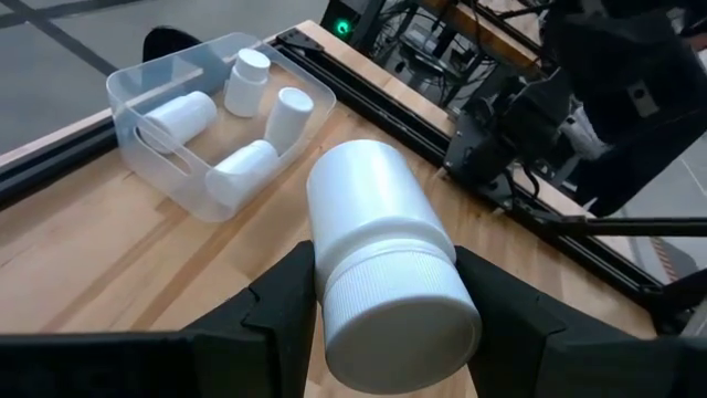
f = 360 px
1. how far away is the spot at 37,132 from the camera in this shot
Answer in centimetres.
127 cm
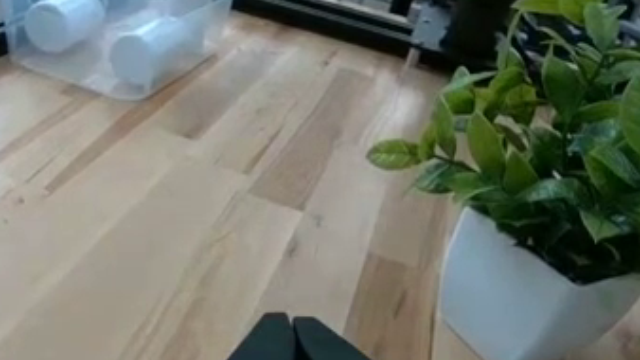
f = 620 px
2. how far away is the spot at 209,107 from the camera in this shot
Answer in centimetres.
51 cm
